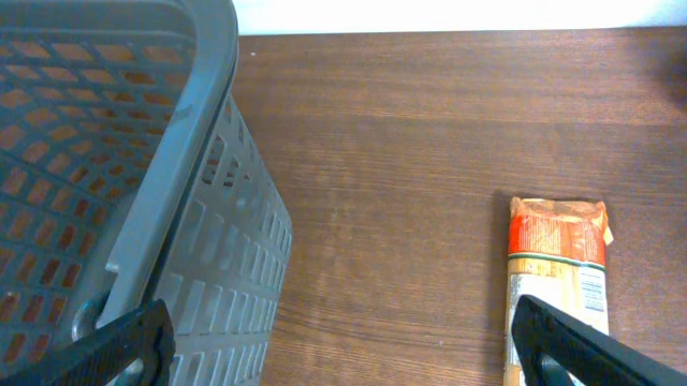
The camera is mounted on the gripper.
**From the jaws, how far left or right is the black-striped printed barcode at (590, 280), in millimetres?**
225 millimetres to the right.

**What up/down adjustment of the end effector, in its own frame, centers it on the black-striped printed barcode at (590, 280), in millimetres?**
138 millimetres down.

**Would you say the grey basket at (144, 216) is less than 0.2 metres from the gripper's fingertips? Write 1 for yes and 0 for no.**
1

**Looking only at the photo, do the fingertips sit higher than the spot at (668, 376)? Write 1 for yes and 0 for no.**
1.

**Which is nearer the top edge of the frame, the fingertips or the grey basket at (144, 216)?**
The grey basket at (144, 216).

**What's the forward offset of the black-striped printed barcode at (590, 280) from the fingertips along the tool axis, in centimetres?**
Around 17.8 centimetres.

